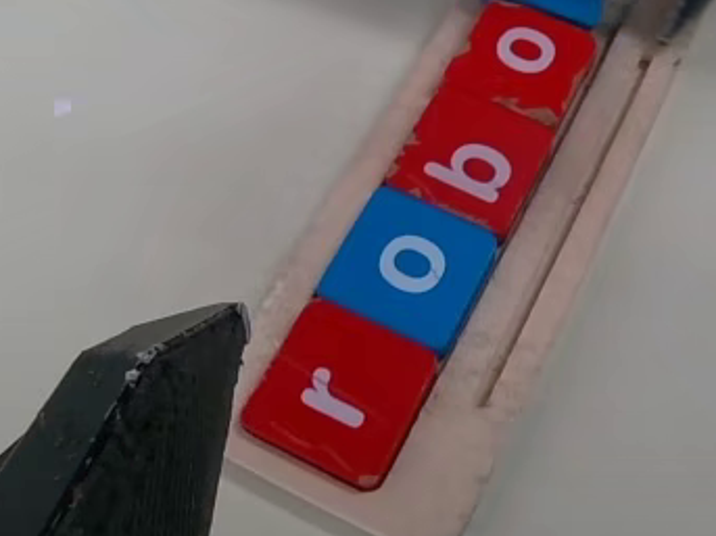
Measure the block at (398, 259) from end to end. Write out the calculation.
Physical size ≈ 3.1 cm
Opposite edges: (348, 235), (475, 298)
Apparent size = √((475 - 348)² + (298 - 235)²) = 142 px
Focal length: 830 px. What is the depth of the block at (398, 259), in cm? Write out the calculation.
Distance = focal length × physical size / apparent size = 830 × 3.1 / 142 = 18.1 cm
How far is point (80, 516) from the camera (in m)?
0.061
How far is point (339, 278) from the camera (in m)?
0.177
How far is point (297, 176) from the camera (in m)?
0.198
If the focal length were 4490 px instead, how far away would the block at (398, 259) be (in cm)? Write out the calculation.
Distance = focal length × physical size / apparent size = 4490 × 3.1 / 142 = 98.0 cm
